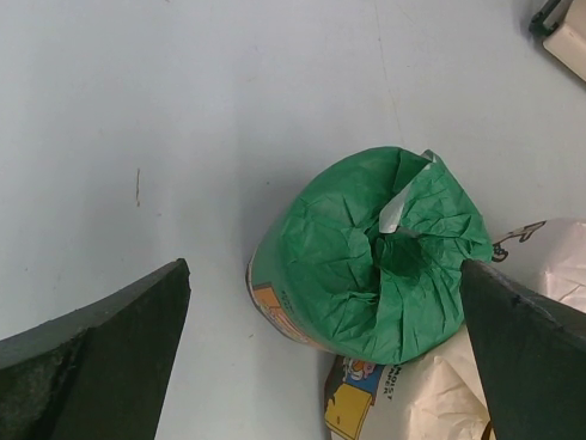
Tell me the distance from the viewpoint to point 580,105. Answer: Close to 0.431 m.
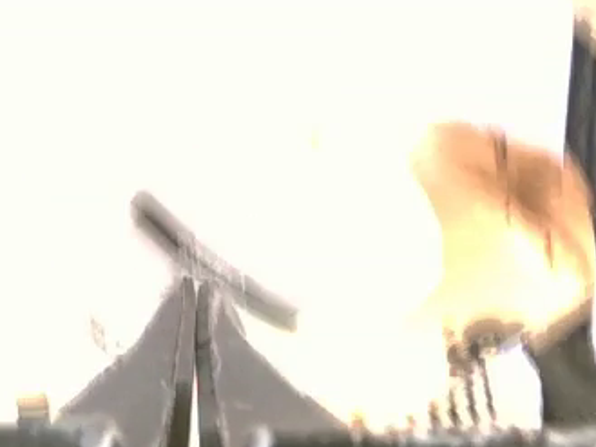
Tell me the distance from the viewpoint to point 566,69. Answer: Close to 0.483 m.
